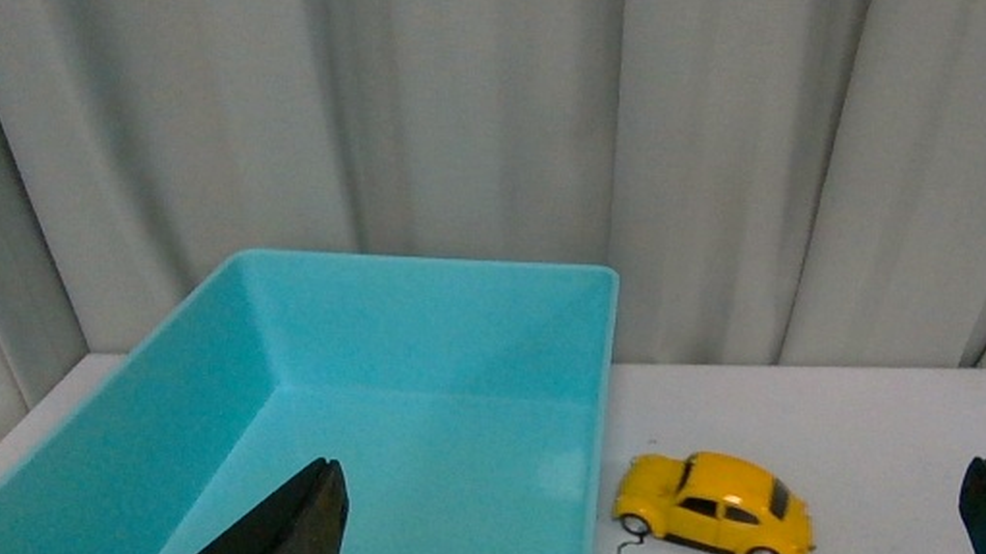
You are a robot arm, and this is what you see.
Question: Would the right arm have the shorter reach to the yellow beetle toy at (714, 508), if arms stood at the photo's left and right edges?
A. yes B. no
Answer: A.

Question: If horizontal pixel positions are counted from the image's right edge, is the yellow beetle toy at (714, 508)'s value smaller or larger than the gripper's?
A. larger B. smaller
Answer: B.

